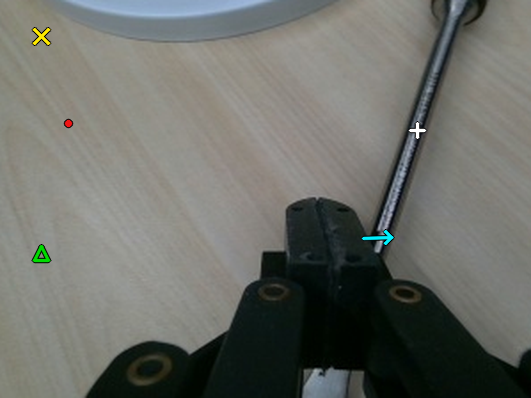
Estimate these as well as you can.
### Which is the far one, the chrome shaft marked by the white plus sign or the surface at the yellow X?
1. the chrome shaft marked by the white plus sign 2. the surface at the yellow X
2. the surface at the yellow X

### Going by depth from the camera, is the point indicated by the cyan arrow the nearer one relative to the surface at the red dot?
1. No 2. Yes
2. Yes

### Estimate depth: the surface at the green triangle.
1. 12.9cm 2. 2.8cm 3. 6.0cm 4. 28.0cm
1. 12.9cm

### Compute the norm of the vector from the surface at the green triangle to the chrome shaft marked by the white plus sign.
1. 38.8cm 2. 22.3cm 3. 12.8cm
3. 12.8cm

